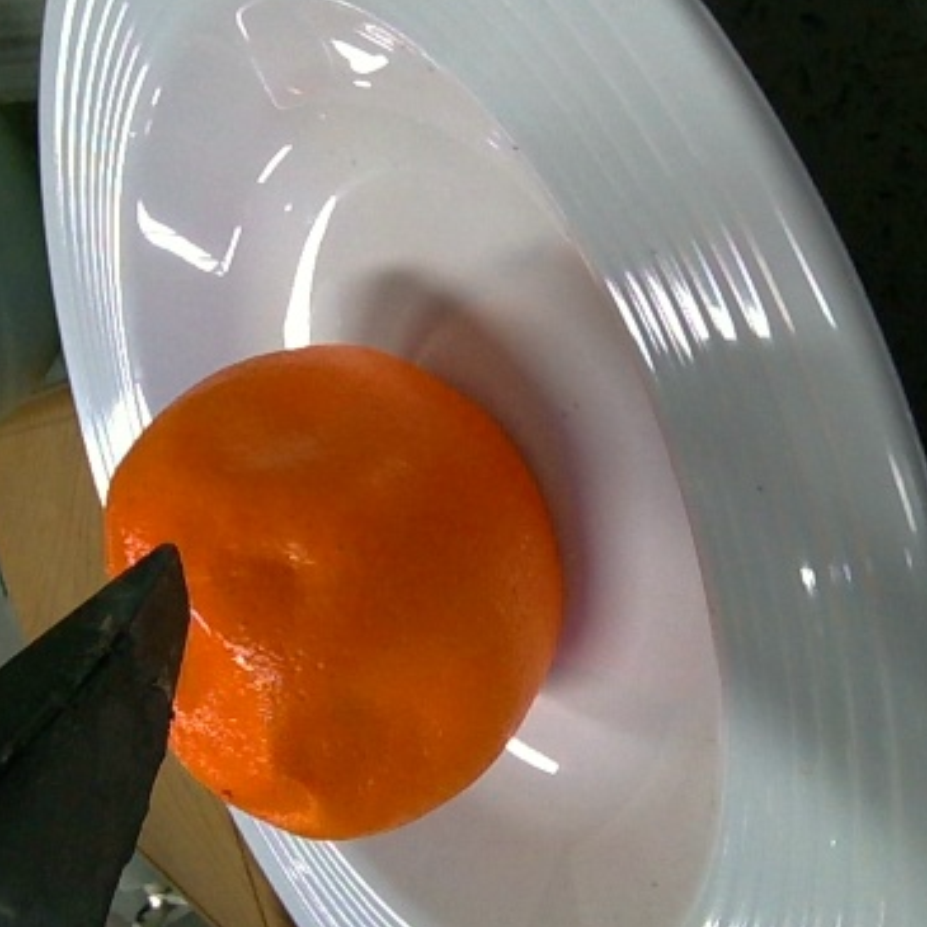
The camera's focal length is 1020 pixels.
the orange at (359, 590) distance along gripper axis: 2 cm
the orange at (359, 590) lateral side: Left
